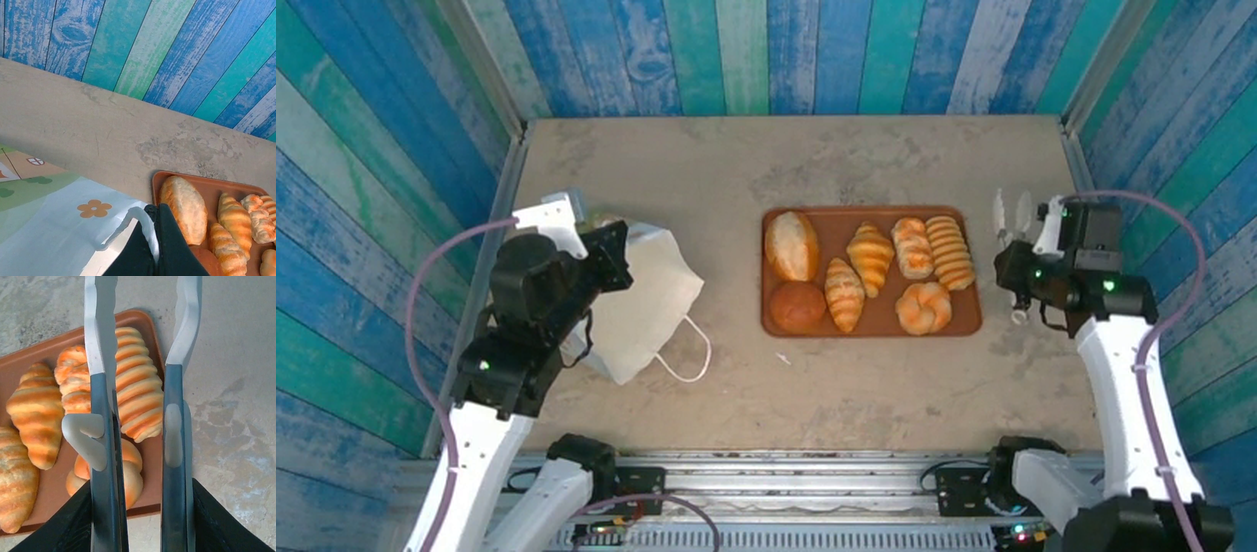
Depth comparison of the tray @ 211,186 and the spot at 264,123: the farther is the spot at 264,123.
The spot at 158,72 sits 640 mm from the camera.
Taking depth into account, the spot at 158,72 and the tray @ 211,186 are 348 mm apart.
Seen from the camera, the spot at 56,67 lies at a depth of 608 mm.
